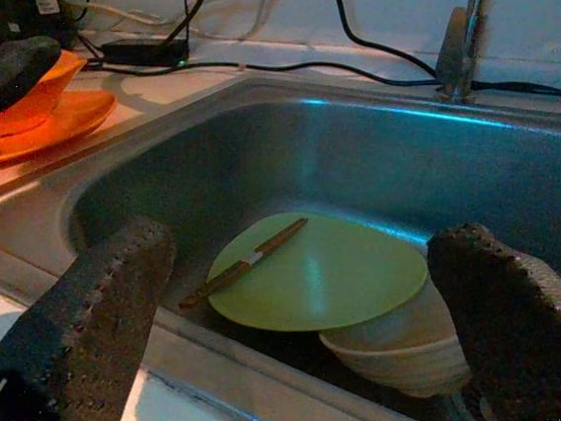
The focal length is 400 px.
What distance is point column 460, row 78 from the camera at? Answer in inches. 16.5
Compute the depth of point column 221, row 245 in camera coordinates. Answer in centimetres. 47.6
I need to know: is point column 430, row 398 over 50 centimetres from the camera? no
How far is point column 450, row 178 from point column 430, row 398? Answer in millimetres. 226
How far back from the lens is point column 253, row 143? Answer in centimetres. 47.6
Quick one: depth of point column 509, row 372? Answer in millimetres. 77
